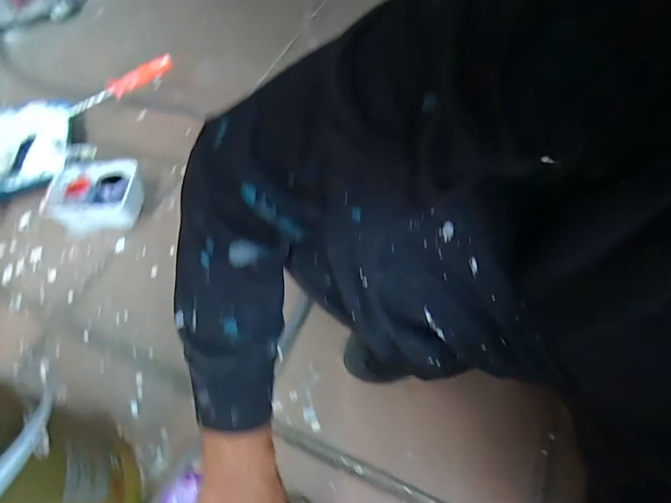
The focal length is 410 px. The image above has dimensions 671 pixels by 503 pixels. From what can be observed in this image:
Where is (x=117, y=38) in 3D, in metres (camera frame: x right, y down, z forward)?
(-0.645, -0.632, 1.223)

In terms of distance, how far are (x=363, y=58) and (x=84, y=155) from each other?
0.863 metres

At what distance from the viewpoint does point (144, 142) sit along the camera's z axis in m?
1.015

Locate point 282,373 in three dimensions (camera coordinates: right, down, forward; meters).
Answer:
(-0.085, 0.194, 0.654)

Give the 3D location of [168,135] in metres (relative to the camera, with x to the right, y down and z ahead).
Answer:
(-0.411, -0.284, 1.014)

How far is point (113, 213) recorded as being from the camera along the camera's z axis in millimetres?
801

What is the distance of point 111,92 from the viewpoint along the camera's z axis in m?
0.978

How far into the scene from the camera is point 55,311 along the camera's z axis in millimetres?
730

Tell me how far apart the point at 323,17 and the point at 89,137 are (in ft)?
2.231

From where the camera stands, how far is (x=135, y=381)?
66.6 cm

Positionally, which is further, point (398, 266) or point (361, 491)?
point (361, 491)

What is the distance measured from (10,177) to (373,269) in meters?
0.941

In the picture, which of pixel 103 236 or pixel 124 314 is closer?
pixel 124 314

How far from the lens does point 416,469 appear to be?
1.873ft

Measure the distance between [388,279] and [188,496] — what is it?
1.598 ft

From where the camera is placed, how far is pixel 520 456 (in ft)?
1.866

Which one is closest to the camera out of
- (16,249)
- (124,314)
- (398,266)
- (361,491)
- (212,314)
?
(398,266)

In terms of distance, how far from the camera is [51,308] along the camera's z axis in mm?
732

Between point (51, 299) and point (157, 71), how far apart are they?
1.865 feet

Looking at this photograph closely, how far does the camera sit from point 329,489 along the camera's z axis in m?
0.566

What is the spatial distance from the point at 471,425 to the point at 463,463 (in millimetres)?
52

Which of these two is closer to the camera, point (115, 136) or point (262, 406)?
point (262, 406)

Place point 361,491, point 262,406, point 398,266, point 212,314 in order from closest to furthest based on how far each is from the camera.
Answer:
point 398,266, point 212,314, point 262,406, point 361,491
